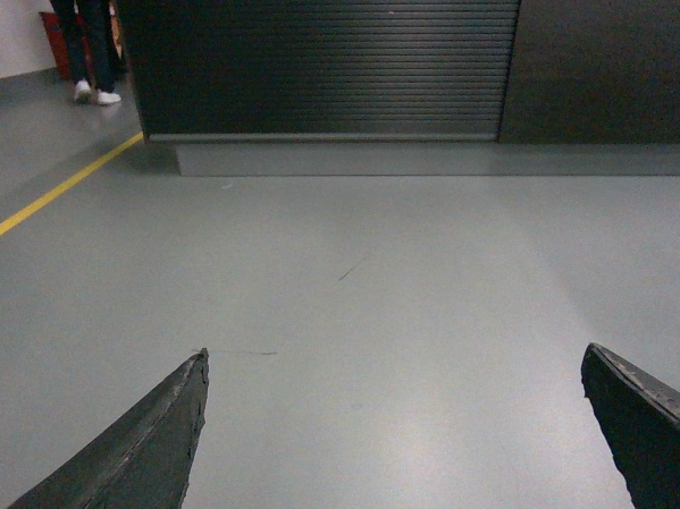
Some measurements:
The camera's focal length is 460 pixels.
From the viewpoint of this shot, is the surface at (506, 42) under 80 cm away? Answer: nope
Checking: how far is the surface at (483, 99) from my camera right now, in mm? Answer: 1687 mm
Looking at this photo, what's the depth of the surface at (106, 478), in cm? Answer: 6.7 cm
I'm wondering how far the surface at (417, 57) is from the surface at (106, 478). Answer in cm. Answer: 175.5 cm
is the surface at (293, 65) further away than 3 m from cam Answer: nope
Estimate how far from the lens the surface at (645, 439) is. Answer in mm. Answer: 79 mm
